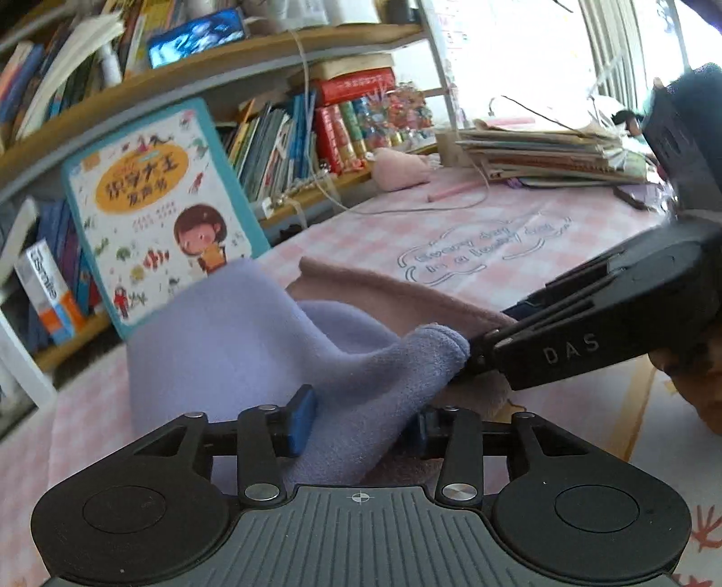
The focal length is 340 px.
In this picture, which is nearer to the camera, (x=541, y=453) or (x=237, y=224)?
(x=541, y=453)

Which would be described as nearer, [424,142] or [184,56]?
[184,56]

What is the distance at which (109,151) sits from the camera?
13.39 inches

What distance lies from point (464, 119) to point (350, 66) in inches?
10.97

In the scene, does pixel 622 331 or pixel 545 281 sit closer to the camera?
pixel 622 331

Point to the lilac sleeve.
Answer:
[384, 375]

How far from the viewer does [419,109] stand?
63.8 cm

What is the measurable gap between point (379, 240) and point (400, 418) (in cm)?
30.5

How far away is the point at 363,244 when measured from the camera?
1.316 ft

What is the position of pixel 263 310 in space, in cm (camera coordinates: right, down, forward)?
(-6.4, -0.1, 21.3)

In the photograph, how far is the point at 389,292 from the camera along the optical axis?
230mm

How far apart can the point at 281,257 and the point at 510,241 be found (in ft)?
0.922

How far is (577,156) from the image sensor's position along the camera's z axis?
1.199ft

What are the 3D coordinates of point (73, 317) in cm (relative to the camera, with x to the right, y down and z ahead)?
(-42.2, 0.9, 35.9)

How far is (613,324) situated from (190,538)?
0.373 ft

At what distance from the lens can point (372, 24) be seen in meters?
0.467

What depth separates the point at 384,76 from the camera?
2.029 ft

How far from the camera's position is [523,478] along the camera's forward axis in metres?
0.061
